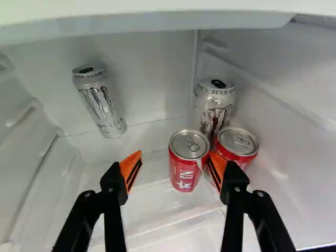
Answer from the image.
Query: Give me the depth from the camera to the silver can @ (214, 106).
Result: It's 17.9 cm away.
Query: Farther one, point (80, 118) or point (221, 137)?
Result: Point (80, 118) is the more distant one.
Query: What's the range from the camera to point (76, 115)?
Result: Approximately 30.6 cm.
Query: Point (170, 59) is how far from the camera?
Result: Somewhere near 28.1 cm.
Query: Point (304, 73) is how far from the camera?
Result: The camera is 11.7 cm from point (304, 73).
